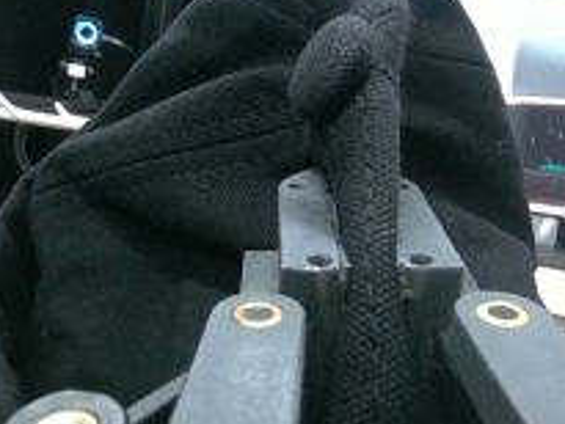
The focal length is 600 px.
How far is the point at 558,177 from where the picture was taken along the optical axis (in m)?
1.704

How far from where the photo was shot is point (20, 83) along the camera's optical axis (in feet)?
4.633

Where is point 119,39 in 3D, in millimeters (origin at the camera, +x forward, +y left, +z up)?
(1650, 453, 481)

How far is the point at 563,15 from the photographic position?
193.1cm

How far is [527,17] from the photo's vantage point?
1.992 meters

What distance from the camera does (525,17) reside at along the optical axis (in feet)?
6.553

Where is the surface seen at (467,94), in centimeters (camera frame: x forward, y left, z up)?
(17.4, -5.4, 3.5)

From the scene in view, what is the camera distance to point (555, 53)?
1.953 metres

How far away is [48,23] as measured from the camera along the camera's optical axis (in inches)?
56.80

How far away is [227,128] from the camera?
0.156 metres

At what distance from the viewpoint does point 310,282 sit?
0.269 feet
